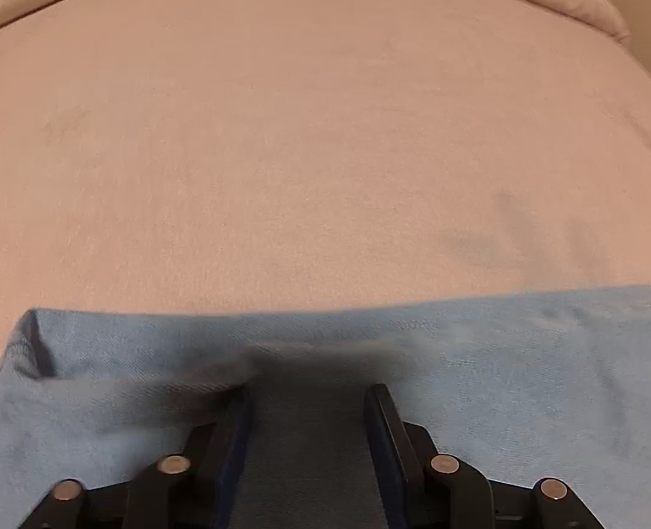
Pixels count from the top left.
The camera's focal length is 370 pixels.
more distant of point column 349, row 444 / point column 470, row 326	point column 470, row 326
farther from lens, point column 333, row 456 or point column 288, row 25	point column 288, row 25
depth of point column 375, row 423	4 inches
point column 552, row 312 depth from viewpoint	6 inches
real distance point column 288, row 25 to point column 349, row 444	12 inches
